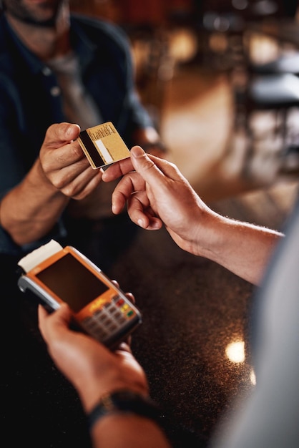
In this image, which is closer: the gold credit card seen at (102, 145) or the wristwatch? the wristwatch
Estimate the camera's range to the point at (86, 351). about 0.774 metres
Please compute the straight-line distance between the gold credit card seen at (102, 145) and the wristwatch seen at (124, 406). about 0.402 metres
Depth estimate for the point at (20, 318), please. about 1.058 metres
